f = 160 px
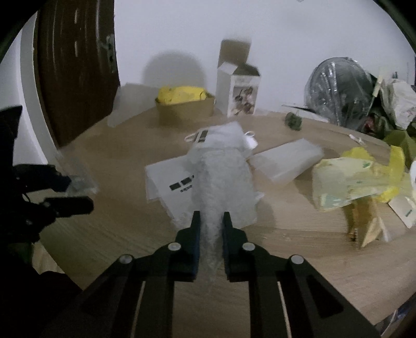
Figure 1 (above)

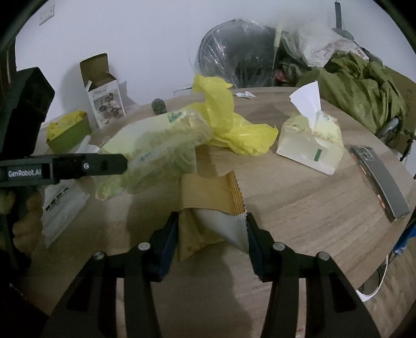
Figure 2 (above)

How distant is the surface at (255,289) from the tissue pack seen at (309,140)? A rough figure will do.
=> Just about 179 mm.
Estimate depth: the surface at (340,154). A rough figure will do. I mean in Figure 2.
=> Close to 158 mm.
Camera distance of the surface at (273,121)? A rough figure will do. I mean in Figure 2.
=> The camera is 299 mm from the surface at (273,121).
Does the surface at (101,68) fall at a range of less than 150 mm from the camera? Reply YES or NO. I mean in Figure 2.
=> NO.
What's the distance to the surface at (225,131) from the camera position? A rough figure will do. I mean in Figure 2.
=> I'd estimate 157 mm.
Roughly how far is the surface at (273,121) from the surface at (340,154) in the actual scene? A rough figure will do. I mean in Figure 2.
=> Close to 168 mm.
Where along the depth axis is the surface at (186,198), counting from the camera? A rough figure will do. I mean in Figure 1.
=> Maybe 207 mm.
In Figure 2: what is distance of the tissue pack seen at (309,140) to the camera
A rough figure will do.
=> I'd estimate 173 mm.
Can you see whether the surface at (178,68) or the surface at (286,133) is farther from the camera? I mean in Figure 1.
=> Probably the surface at (178,68).
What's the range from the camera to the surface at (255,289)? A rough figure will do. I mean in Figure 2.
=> Depth: 104 mm.
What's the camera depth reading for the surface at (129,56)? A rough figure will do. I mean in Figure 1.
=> 498 mm, roughly.
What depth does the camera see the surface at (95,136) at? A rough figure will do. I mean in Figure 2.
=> 345 mm, roughly.
